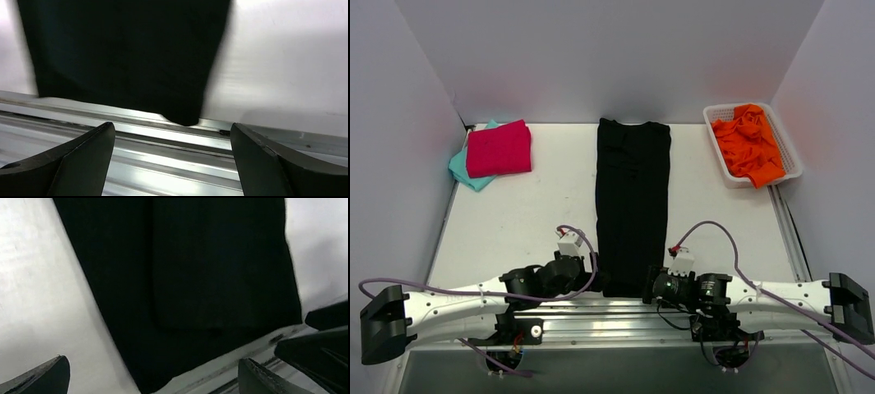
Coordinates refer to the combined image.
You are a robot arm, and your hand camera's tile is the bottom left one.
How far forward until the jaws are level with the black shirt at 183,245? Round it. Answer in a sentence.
Along the gripper's pointing direction, the black shirt at 183,245 lies ahead of the fingertips by 11 centimetres.
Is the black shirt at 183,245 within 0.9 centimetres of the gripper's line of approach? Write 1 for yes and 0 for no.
0
